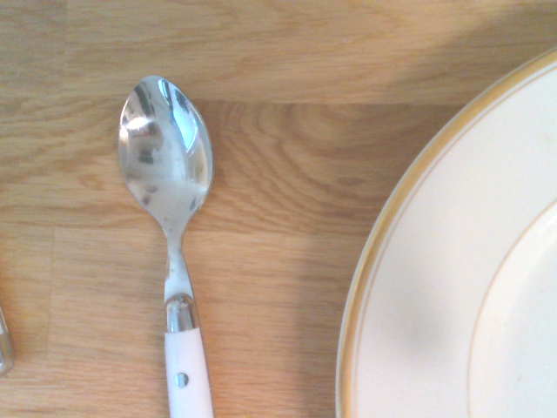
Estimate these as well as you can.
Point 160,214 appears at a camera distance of 19cm.
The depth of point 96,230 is 20cm.
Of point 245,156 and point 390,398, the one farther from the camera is point 245,156.
